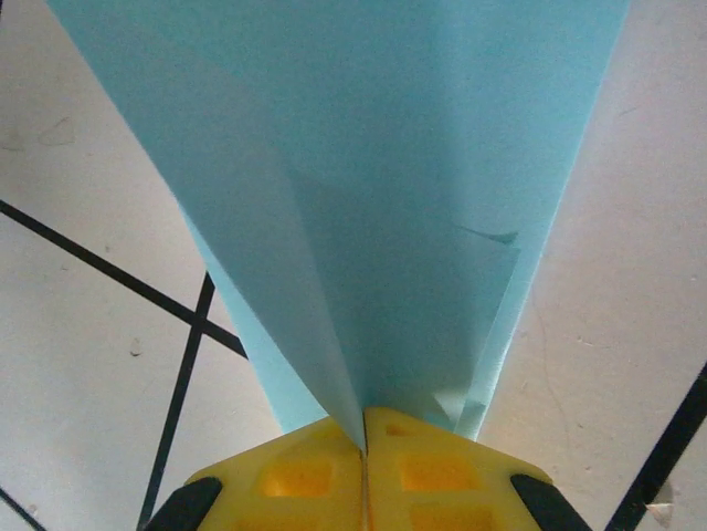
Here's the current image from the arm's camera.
depth at the surface at [523, 27]	3 in.
deeper of the surface at [198, 261] and the paper at pixel [376, 209]	The surface at [198, 261].
closer one (the surface at [616, 115], the surface at [264, 422])	The surface at [616, 115].
sensor-to-surface at [165, 344] distance	5 in.
